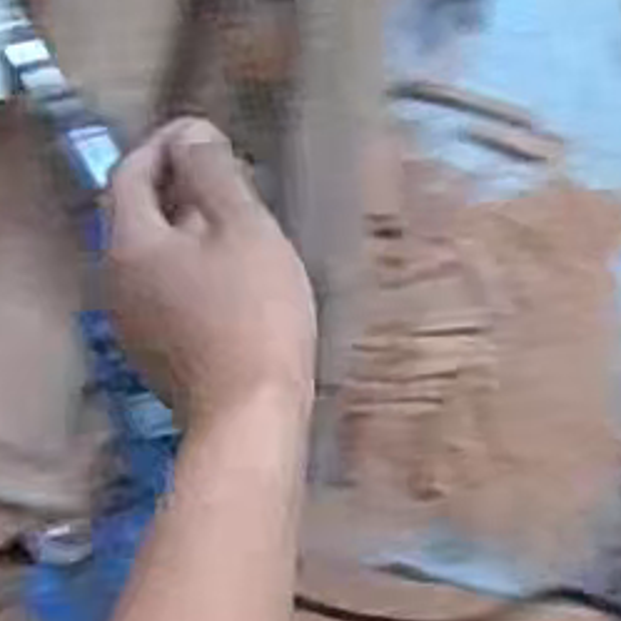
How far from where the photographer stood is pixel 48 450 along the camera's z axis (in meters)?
0.884

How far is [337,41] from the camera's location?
735 mm

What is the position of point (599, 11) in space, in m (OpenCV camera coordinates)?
(0.150, -0.154, 0.793)

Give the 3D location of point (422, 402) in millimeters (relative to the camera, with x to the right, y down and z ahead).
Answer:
(58, 47, 809)

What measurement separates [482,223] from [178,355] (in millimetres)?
288

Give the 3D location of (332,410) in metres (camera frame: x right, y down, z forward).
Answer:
(0.012, 0.053, 0.856)

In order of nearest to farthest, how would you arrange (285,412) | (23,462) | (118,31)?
(285,412), (118,31), (23,462)

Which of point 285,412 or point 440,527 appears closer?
point 285,412

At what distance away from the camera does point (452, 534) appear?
0.837 metres

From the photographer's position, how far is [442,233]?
82.8 cm

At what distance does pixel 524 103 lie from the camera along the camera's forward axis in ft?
2.679

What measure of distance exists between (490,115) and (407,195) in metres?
0.061

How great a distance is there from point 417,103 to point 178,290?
282 mm

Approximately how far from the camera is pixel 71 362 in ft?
2.807

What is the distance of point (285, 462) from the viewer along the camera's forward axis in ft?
1.848

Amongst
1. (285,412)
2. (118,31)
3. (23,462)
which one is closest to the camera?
(285,412)

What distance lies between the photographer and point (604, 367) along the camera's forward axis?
83.3cm

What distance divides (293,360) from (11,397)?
0.343 m

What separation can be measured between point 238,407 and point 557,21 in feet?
1.128

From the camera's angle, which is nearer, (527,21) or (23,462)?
(527,21)

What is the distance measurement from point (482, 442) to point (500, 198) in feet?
0.423

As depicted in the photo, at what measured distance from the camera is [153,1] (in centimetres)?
79.3

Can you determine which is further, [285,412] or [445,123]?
[445,123]
